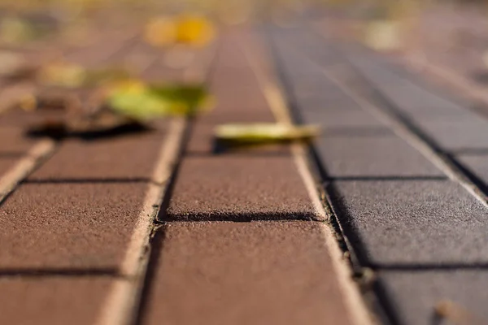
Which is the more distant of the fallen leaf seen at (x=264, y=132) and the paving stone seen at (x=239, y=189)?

fallen leaf

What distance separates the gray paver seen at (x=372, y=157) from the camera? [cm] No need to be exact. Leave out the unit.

75

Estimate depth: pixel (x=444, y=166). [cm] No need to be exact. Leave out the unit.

73

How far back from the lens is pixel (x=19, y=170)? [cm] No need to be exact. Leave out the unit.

73

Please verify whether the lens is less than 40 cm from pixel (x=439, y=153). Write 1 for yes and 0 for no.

0

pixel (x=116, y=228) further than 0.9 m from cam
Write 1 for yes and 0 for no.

0

